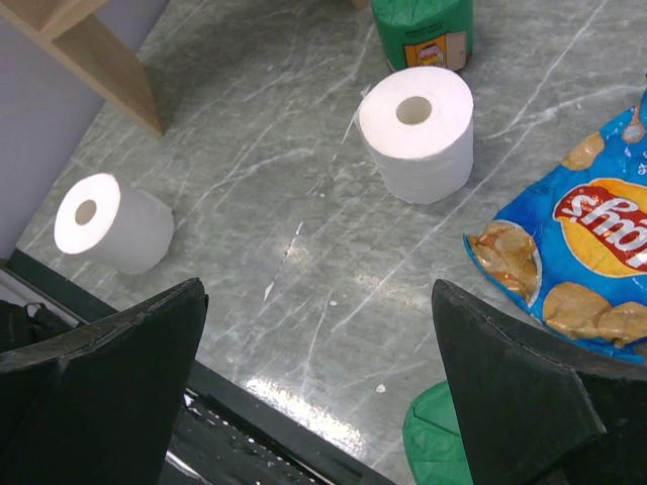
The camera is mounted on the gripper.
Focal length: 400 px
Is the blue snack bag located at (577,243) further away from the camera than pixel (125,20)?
No.
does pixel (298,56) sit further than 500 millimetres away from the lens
Yes.
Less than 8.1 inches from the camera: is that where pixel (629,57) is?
No.
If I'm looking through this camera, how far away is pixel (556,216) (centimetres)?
The camera is 38.3 centimetres from pixel (556,216).
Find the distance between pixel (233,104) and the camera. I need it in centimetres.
Its depth is about 62.8 centimetres.
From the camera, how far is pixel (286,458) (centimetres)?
About 42.1 centimetres.
